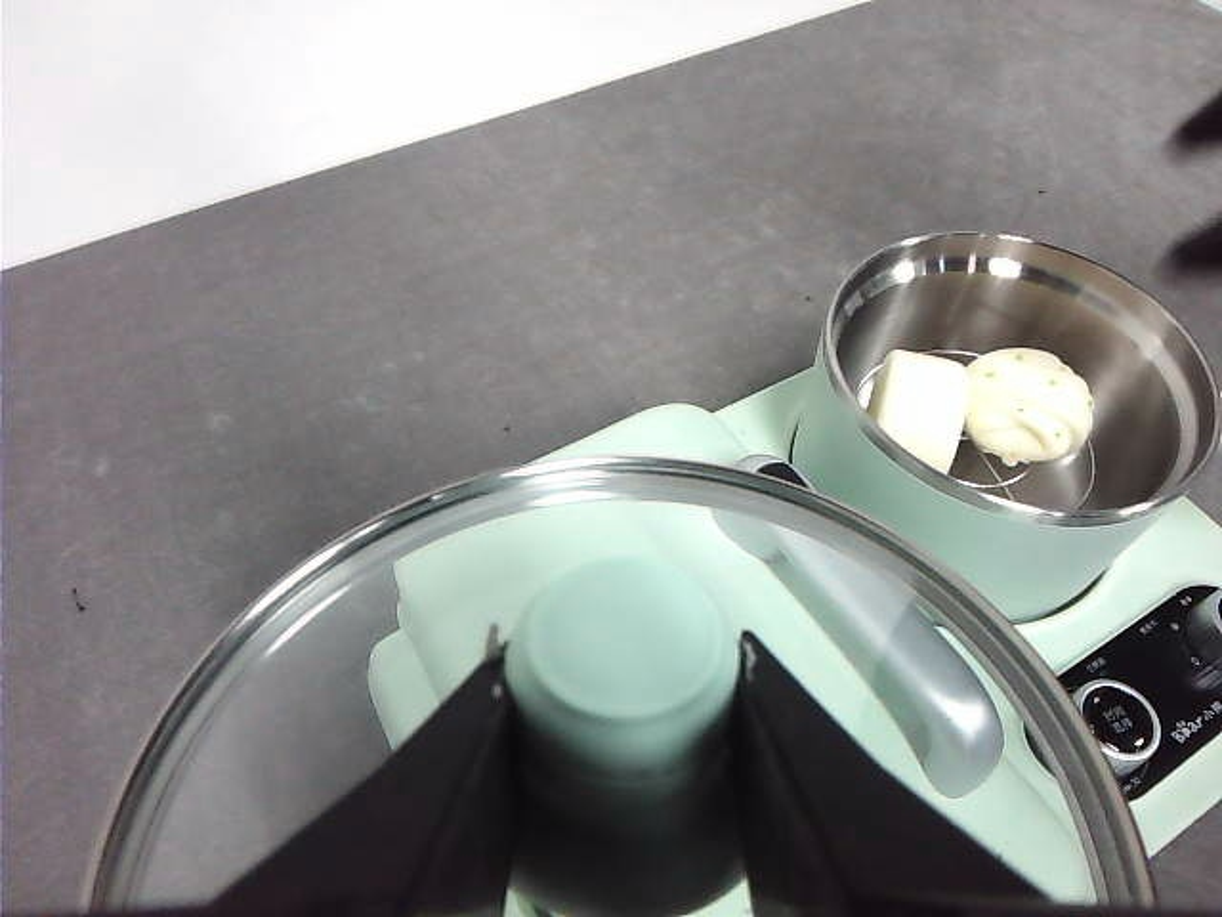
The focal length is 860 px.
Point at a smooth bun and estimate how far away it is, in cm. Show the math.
Location: (919, 407)
Opposite edges: (871, 394), (963, 421)
Apparent size = sqrt((963 - 871)^2 + (421 - 394)^2) = 96 px
Actual size ≈ 3.9 cm
Depth = focal length * actual size / apparent size = 860 * 3.9 / 96 = 34.9 cm
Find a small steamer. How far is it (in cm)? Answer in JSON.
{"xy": [1012, 411], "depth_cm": 37.6}
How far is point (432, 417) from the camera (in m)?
0.510
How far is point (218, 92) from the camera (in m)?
0.563
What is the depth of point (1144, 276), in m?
0.604
